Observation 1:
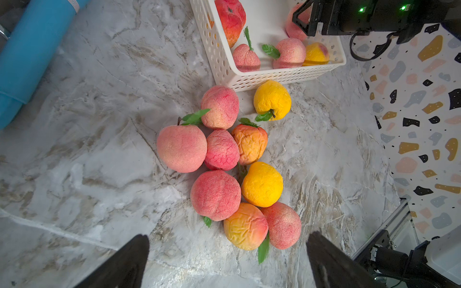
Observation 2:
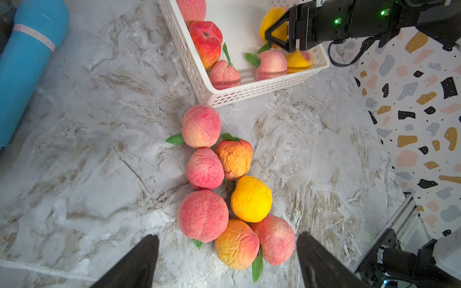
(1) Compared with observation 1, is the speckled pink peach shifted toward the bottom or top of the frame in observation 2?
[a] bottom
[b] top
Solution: a
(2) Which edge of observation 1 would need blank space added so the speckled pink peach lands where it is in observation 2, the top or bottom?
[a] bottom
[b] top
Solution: b
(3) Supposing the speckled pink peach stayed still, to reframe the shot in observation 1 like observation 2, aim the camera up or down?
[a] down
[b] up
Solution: b
